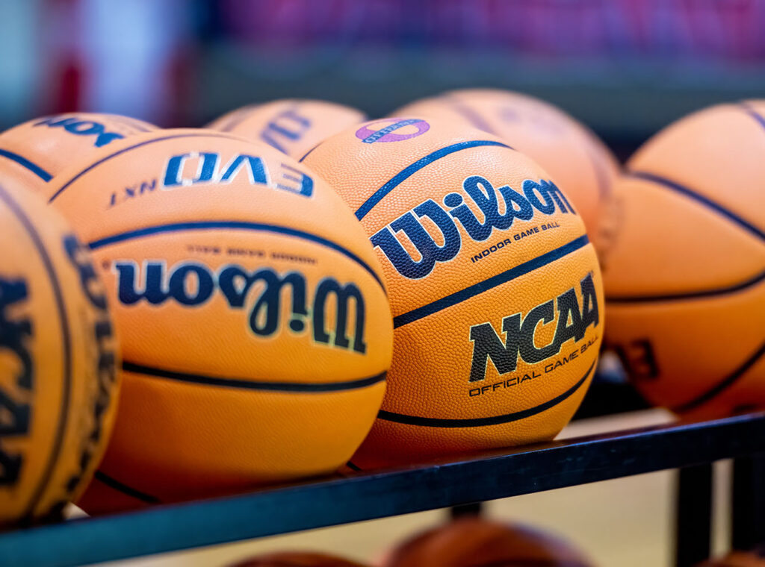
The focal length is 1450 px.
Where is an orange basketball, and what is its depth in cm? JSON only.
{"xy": [226, 313], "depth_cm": 88.2}
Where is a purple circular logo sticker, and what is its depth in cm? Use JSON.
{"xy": [390, 129], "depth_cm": 109.9}
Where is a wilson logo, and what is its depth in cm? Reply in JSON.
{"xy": [100, 354], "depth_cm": 81.8}
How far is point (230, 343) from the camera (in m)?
0.89
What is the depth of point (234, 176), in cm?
93.3
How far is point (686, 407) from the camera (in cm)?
128.2
